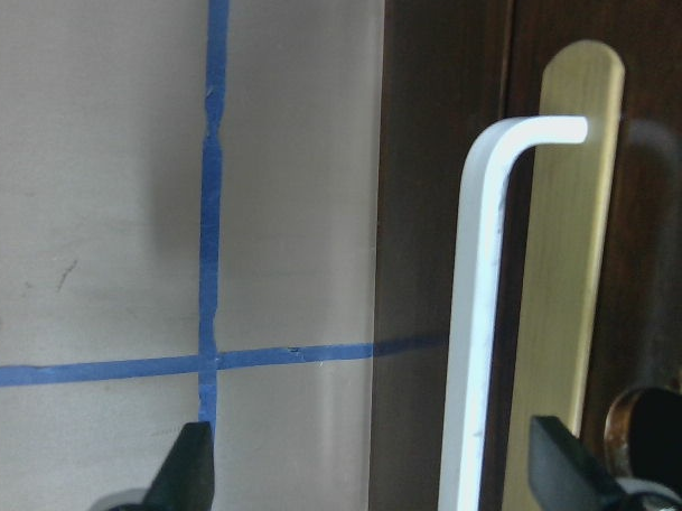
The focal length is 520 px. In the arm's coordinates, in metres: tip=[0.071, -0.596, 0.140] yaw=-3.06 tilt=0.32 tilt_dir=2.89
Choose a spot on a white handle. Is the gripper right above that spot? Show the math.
White handle: pixel (496, 149)
Where the gripper would land: (273, 296)
Offset right in the picture ≈ 0.032 m
Offset up in the picture ≈ 0.085 m
Picture right, in the arm's axes = (cos(yaw), sin(yaw)) = (cos(-3.06), sin(-3.06)) = (-0.997, -0.082)
Picture up, in the arm's axes = (-sin(yaw), cos(yaw)) = (0.082, -0.997)
Move = offset right * picture right + offset up * picture up = 0.032 * (-0.997, -0.082) + 0.085 * (0.082, -0.997) = (-0.025, -0.087) m
Target = tip + move = (0.071, -0.596) + (-0.025, -0.087) = (0.046, -0.683) m
Distance to move = sqrt((-0.025)^2 + (-0.087)^2) = 0.091 m
Lined up (within 0.02 m)? 0.091 >= 0.02, so no
